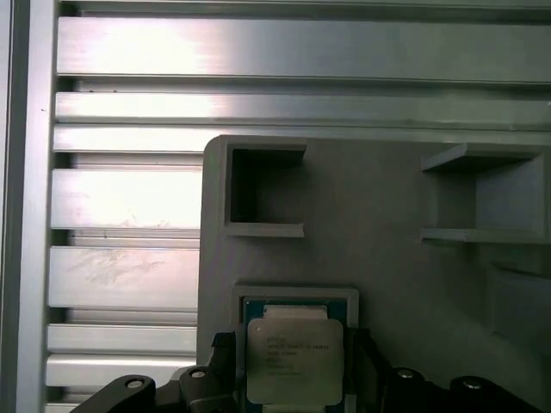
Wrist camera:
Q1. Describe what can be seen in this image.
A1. A wrist camera looks down on a grey plastic tray with recessed pockets, lying on a slatted metal surface. A computer processor with a silver metal lid and a green edge sits near the bottom, between black gripper fingers. Bright light reflects off the metal slats on the left.

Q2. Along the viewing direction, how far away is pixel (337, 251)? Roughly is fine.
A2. ~0.17 meters

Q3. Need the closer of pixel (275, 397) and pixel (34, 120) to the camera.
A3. Pixel (275, 397)

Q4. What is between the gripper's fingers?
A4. A computer processor with a silver metal lid is between the fingers.

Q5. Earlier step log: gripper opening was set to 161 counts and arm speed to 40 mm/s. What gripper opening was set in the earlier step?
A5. The gripper opening was set to 161 counts.

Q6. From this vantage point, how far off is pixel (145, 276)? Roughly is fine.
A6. ~0.17 meters

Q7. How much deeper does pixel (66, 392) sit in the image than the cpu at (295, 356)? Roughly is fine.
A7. ~0.03 meters

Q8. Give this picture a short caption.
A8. Robot gripper at a processor over a grey tray

